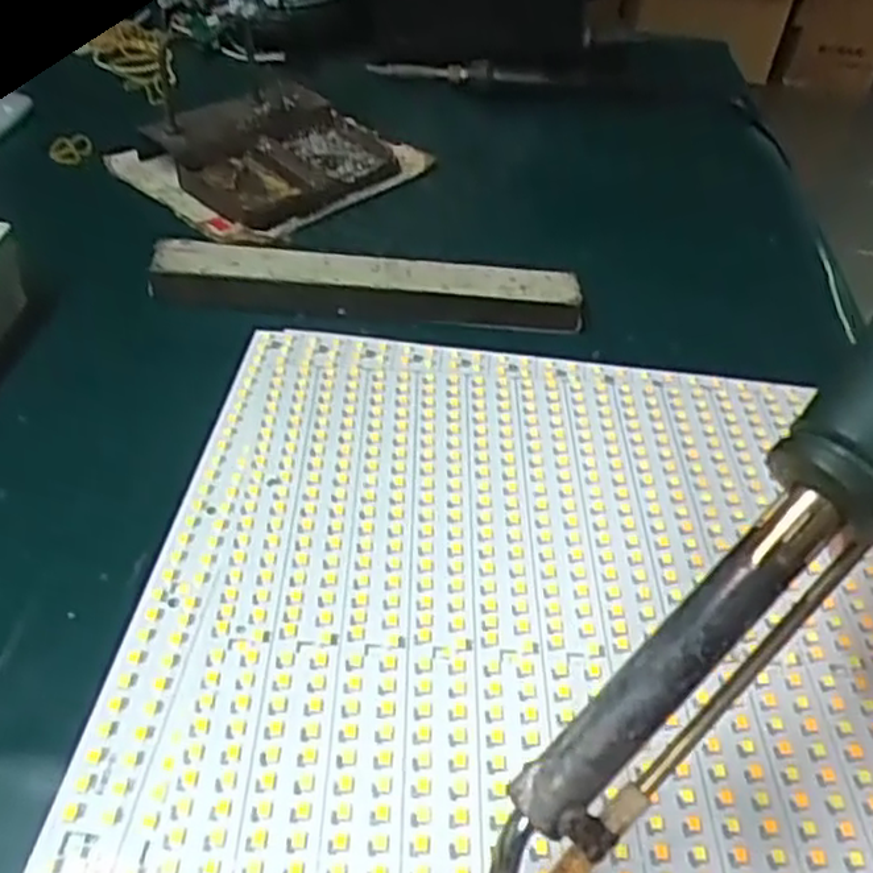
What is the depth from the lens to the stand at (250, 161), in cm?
49.9
